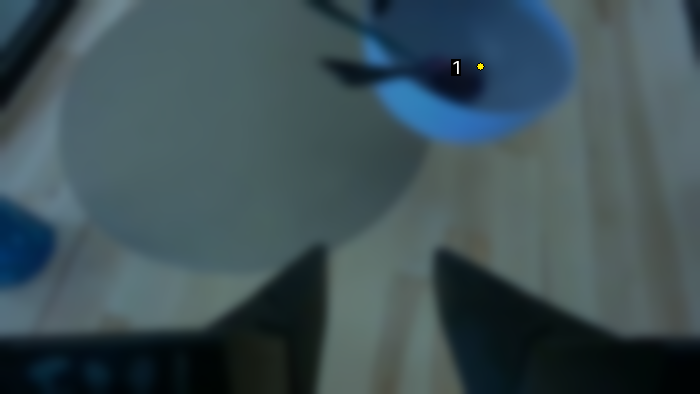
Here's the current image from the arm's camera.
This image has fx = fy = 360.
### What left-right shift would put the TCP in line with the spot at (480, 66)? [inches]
right by 3.7 in

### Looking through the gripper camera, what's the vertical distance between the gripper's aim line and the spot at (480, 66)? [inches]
up by 2.4 in

